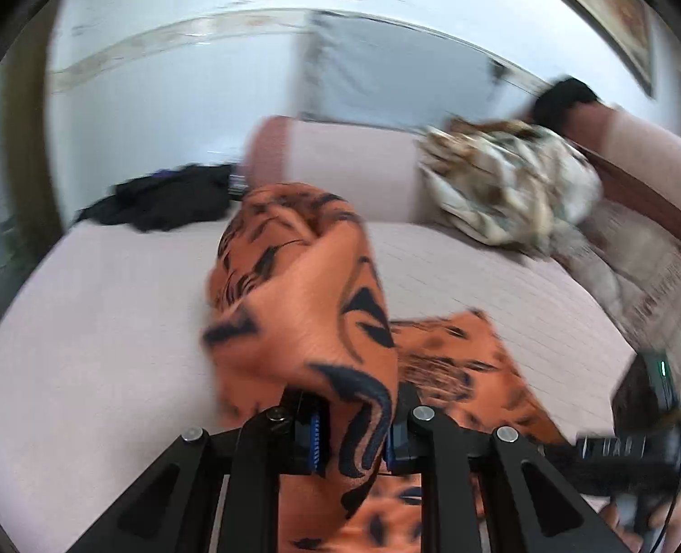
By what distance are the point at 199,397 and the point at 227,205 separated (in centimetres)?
40.4

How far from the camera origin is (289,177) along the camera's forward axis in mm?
573

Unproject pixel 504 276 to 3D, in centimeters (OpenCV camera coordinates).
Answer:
(31.9, -0.2, 47.4)

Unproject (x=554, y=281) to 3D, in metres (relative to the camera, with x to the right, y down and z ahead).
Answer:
(0.475, 0.005, 0.483)

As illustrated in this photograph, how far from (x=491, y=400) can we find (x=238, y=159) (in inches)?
33.95

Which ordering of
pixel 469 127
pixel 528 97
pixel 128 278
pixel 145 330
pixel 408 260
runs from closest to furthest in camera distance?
pixel 145 330, pixel 128 278, pixel 408 260, pixel 469 127, pixel 528 97

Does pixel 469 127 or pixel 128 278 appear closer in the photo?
pixel 128 278

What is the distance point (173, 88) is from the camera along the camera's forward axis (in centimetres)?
58.3

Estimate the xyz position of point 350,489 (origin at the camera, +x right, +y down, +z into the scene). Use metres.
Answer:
(0.003, 0.070, 0.072)

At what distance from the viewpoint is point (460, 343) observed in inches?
11.38

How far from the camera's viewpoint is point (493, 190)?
52.8 cm

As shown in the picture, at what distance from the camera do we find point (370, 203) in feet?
2.034

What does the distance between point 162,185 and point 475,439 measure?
0.625 metres

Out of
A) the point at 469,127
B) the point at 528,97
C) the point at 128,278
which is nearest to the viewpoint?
the point at 128,278

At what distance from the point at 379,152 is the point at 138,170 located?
2.546 feet

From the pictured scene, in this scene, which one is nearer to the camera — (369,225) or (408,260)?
(408,260)

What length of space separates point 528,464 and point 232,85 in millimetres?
922

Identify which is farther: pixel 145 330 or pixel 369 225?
pixel 369 225

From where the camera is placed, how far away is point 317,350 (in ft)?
0.232

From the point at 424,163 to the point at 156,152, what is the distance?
807 millimetres

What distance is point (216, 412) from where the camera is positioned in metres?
0.216

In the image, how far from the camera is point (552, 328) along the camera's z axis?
0.361 m

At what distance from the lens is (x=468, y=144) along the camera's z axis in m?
0.530
